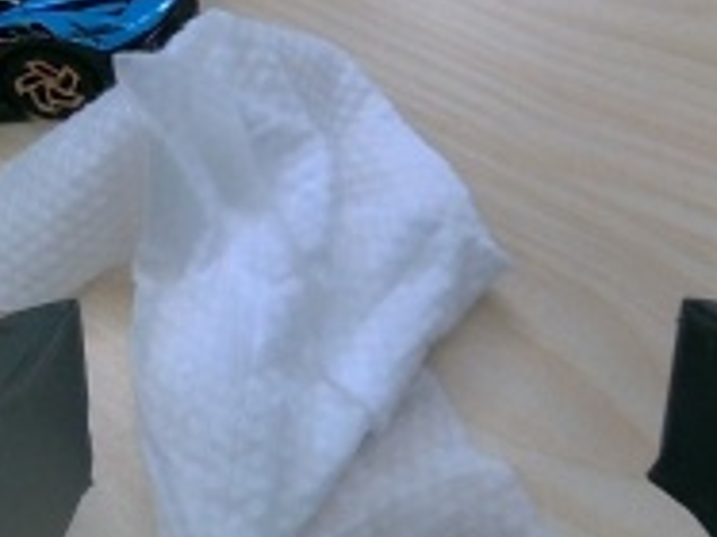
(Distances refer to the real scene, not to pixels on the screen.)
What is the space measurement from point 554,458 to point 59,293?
0.336ft

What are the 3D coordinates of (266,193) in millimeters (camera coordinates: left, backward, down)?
(17, -148, -13)

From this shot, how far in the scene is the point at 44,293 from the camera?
0.548ft

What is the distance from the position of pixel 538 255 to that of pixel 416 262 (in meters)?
0.04

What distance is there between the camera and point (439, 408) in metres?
0.15

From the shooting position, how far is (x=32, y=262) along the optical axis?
162 mm

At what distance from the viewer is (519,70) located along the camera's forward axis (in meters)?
0.21

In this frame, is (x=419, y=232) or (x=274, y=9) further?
(x=274, y=9)

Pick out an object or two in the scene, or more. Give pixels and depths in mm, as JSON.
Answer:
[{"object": "crumpled white wipe", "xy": [281, 396], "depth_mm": 139}]

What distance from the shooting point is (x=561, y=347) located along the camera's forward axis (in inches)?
6.42

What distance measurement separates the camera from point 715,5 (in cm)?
22.5

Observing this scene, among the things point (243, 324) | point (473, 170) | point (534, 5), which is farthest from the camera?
point (534, 5)

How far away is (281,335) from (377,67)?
3.86 inches

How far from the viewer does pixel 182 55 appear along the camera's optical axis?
14.6 cm

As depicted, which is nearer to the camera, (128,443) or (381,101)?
(128,443)

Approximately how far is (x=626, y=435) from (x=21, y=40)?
6.17 inches

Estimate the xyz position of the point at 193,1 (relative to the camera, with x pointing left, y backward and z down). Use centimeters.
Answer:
(4.4, -22.0, -7.0)

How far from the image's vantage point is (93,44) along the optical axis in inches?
7.66
